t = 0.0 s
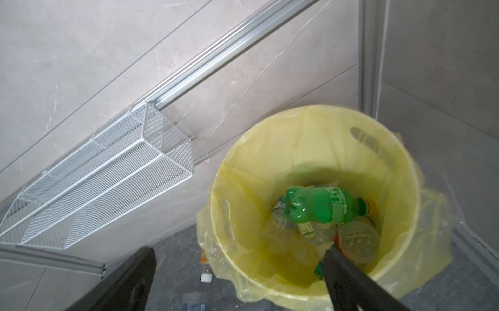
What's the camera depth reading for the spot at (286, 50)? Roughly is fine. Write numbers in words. three hundred fifty-five millimetres
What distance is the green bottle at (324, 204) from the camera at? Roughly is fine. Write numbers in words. three hundred three millimetres
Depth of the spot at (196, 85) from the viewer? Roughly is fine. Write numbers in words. three hundred sixty-four millimetres
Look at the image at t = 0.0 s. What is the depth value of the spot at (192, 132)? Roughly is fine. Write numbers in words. four hundred forty-one millimetres
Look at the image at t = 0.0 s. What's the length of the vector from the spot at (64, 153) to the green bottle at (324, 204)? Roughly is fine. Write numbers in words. five hundred seventy-three millimetres
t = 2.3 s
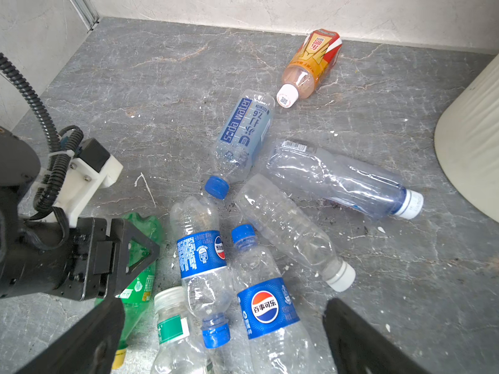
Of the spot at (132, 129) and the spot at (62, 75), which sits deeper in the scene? the spot at (62, 75)
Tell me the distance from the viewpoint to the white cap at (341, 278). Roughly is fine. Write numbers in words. two hundred forty-seven millimetres
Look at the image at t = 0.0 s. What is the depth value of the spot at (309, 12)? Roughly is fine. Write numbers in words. three hundred nineteen millimetres
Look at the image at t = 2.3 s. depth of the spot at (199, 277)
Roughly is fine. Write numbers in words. two hundred twenty-five millimetres
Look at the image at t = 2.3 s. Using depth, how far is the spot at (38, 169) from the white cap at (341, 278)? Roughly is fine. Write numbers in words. two hundred eighty-nine millimetres
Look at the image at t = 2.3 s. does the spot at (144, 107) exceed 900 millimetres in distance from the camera no
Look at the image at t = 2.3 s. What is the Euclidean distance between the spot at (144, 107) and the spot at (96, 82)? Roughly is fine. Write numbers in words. one hundred fifty-three millimetres
